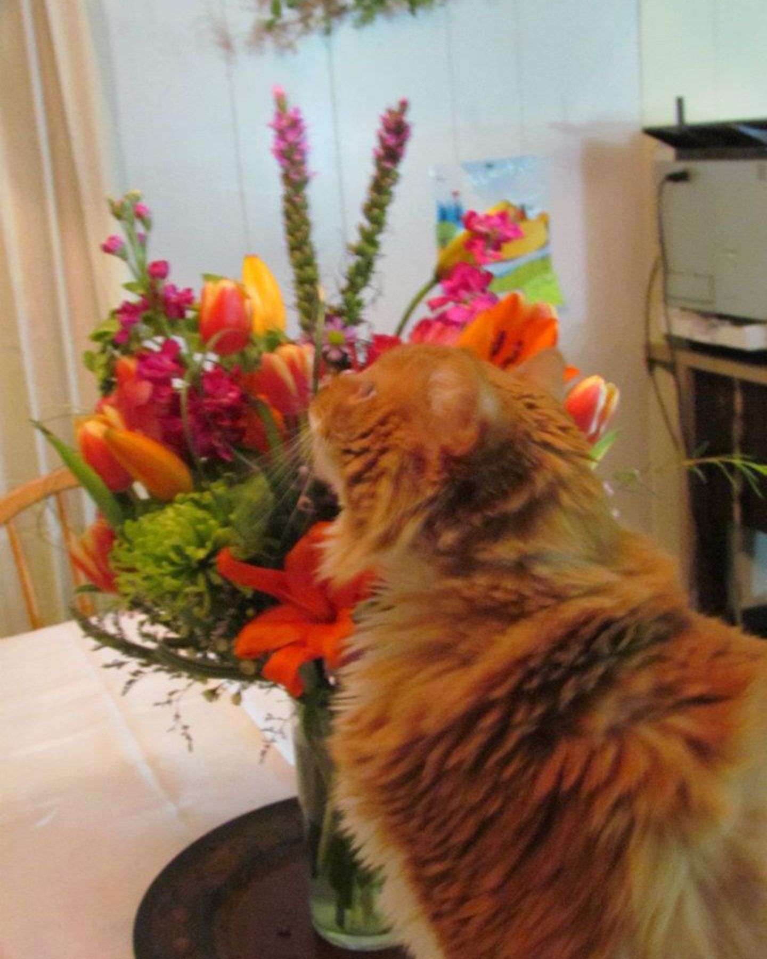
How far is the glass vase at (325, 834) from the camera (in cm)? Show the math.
Edge pixels: (301, 706), (375, 951)
True span ≈ 21.0 cm
Span in pixels = √((375 - 301)² + (951 - 706)²) = 256 px
Focal length ≈ 1010 px
Depth = focal length × true span / span in pixels = 1010 × 21.0 / 256 = 82.9 cm
